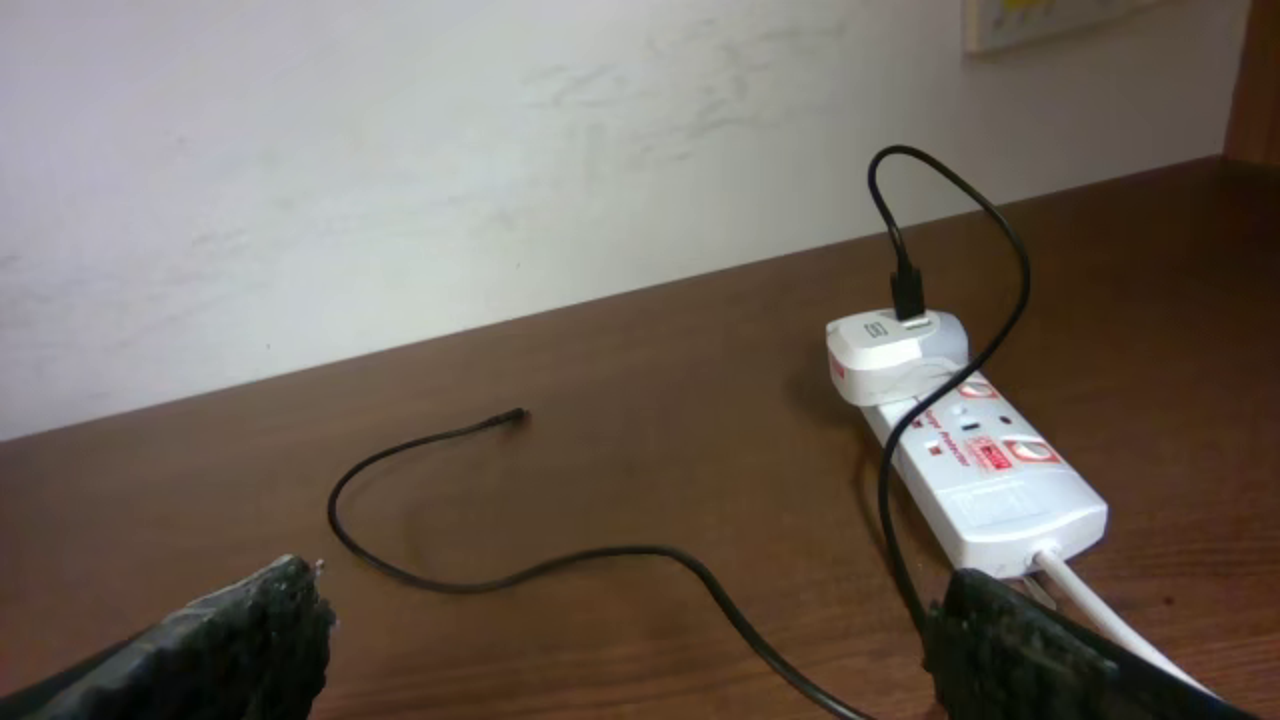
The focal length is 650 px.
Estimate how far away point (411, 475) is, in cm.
44.6
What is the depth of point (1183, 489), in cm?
29.1
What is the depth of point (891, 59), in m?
0.54
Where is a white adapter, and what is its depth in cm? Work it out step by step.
Position in the image: (895, 359)
Edges: (831, 365), (967, 342)
Size in pixels = √((967 - 831)² + (365 - 342)²) = 138 px
Actual size ≈ 7.1 cm
Depth = focal length × actual size / size in pixels = 650 × 7.1 / 138 = 33.4 cm
